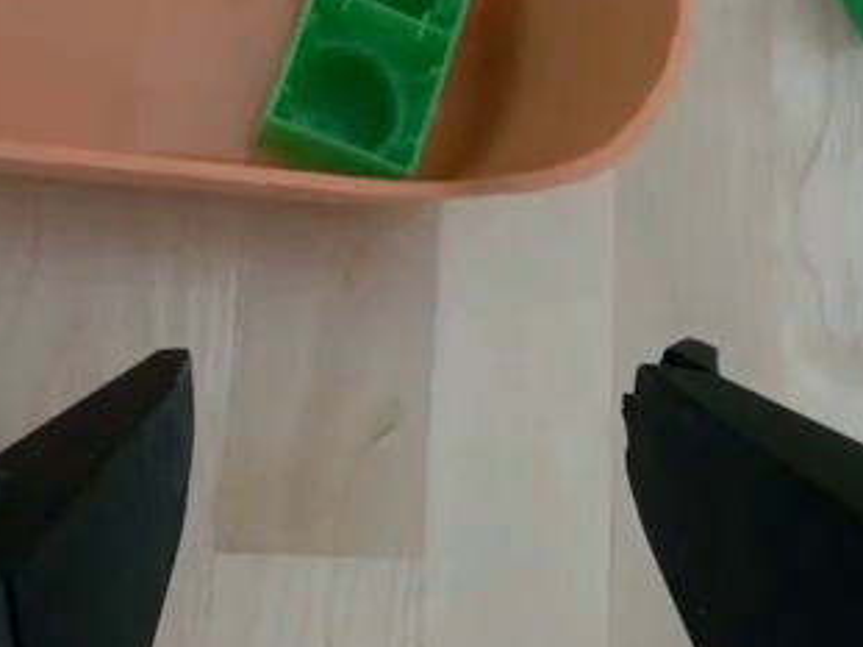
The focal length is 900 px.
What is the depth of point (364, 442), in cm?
20.5
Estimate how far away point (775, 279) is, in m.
0.233
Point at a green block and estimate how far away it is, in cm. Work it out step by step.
Location: (378, 18)
Opposite edges: (305, 1), (453, 50)
Apparent size = √((453 - 305)² + (50 - 1)²) = 156 px
Physical size ≈ 3.2 cm
Distance from the camera = focal length · physical size / apparent size = 900 · 3.2 / 156 = 18.5 cm
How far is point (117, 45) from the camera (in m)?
0.209
